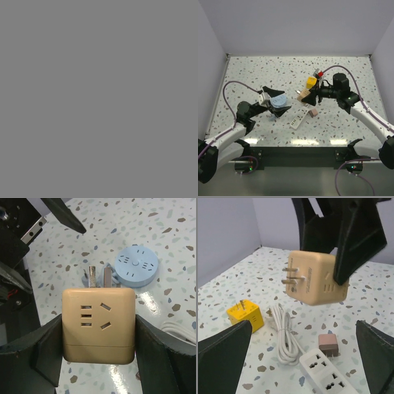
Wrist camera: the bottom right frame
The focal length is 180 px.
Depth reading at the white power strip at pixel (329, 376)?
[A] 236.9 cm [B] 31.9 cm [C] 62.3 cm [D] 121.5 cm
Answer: [B] 31.9 cm
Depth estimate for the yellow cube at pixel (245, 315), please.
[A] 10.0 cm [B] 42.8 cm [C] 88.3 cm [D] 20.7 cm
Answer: [B] 42.8 cm
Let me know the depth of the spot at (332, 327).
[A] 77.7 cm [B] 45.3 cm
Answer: [B] 45.3 cm
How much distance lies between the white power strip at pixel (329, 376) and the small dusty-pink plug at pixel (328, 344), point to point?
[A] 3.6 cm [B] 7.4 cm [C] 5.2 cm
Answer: [B] 7.4 cm
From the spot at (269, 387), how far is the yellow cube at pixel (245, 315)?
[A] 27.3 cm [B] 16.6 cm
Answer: [B] 16.6 cm
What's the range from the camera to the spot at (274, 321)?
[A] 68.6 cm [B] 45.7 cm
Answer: [B] 45.7 cm
